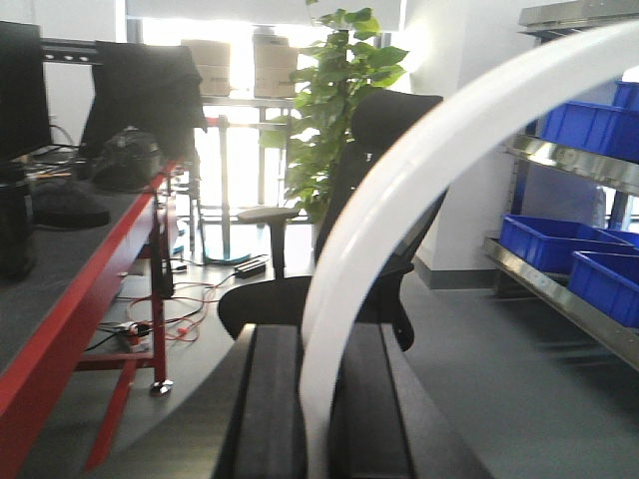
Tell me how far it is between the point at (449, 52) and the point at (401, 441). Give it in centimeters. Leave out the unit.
256.4
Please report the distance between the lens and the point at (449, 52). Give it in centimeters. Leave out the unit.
241.5
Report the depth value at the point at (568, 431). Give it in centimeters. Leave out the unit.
169.3
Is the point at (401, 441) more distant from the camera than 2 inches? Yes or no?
Yes.
